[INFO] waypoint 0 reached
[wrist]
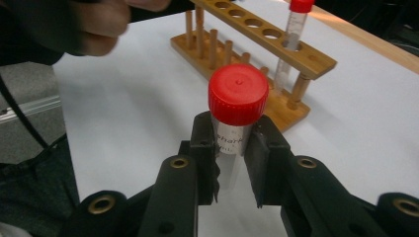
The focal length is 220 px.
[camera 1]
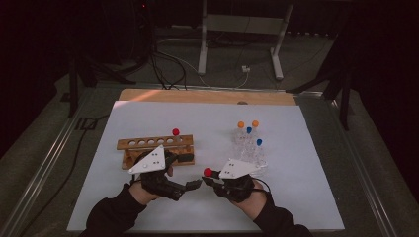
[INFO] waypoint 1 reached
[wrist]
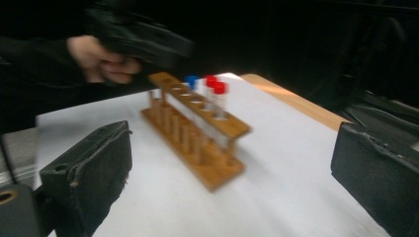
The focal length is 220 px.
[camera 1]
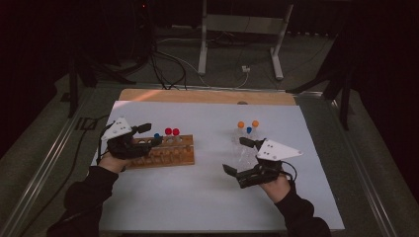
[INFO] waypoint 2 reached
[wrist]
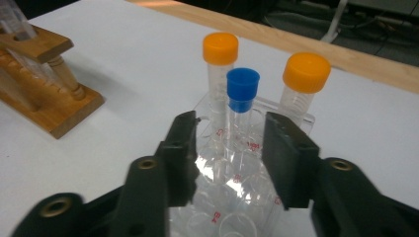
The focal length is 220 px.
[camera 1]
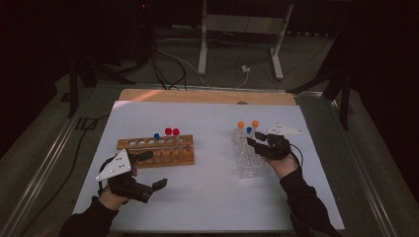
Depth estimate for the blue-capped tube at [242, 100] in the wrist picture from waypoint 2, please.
10.8 cm
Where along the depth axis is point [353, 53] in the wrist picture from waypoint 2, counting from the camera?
34.9 cm
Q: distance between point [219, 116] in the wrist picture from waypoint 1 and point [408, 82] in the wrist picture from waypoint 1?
209.9 cm
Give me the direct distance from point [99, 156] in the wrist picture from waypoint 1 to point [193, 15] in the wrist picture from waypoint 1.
136.2 cm
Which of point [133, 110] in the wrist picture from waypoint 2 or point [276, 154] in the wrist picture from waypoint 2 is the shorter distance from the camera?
point [276, 154] in the wrist picture from waypoint 2
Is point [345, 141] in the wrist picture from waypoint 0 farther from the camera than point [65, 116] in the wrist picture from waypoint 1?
no
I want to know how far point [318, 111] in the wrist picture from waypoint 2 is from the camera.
24.2 cm
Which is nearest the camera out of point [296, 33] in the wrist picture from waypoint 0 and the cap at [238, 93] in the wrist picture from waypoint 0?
the cap at [238, 93] in the wrist picture from waypoint 0
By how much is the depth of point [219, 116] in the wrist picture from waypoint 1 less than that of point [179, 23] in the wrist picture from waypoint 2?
9.2 cm
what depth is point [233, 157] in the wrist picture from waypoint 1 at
31.5 cm
